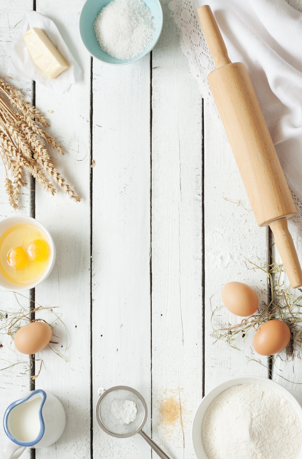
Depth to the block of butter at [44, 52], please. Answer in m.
Close to 0.718 m.

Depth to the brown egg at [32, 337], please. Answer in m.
Close to 0.699 m.

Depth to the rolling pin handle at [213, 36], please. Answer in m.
Close to 0.652 m.

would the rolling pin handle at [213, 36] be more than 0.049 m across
no

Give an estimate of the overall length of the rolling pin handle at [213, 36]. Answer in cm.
Looks like 8.7 cm.

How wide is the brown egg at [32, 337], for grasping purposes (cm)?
About 4.4 cm, judging by the image.

